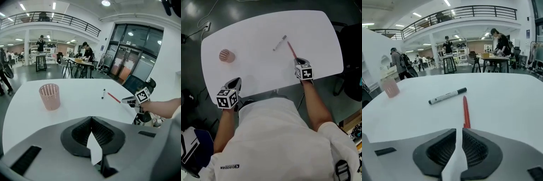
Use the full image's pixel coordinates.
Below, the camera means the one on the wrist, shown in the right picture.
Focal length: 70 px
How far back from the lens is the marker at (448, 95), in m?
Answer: ~0.242 meters
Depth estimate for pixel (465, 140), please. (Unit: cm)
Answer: ~8.5 centimeters
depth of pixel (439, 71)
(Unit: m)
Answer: ~3.866 meters
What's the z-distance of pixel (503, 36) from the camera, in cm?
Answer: ~123.6 centimeters
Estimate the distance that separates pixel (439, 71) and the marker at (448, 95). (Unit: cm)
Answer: ~385.4 centimeters
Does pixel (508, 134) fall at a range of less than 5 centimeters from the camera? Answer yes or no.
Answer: No
